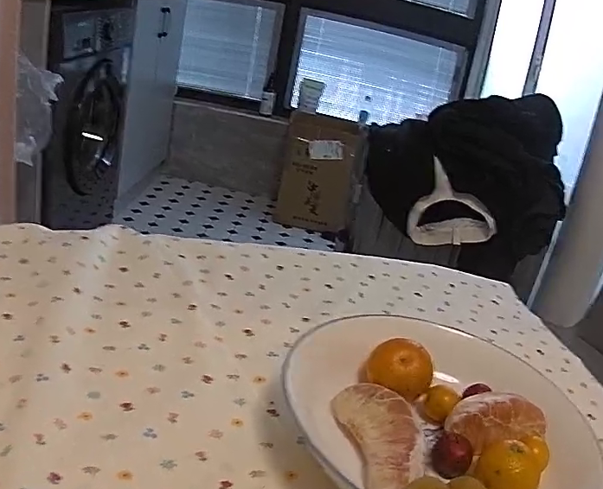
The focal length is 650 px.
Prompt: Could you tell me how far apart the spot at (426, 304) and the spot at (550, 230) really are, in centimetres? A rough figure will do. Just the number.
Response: 80

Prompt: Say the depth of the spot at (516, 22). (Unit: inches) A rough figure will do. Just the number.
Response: 87

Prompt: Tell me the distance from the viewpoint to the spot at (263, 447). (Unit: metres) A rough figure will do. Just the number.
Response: 0.35

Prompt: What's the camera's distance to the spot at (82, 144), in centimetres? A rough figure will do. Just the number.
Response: 182

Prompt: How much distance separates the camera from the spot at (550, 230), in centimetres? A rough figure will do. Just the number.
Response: 125

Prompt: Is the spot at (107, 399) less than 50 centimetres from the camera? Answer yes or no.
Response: yes

